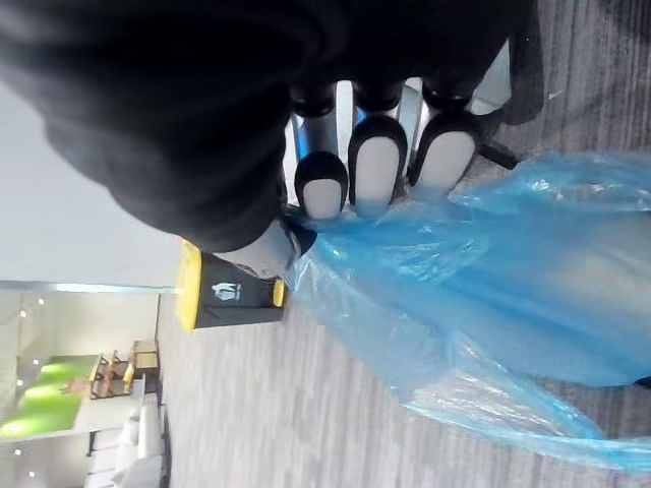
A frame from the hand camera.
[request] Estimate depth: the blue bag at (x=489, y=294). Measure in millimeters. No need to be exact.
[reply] 144mm.
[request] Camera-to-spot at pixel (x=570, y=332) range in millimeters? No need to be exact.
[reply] 226mm.
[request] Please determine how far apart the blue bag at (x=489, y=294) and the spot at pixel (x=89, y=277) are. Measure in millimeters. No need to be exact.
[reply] 1558mm.
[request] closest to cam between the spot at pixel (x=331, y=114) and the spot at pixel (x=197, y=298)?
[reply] The spot at pixel (x=331, y=114).
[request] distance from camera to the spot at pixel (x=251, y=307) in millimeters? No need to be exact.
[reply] 1339mm.
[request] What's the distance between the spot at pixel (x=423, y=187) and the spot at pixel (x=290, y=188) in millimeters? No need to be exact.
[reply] 46mm.
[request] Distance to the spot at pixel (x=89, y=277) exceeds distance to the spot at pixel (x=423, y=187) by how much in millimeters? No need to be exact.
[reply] 1199mm.
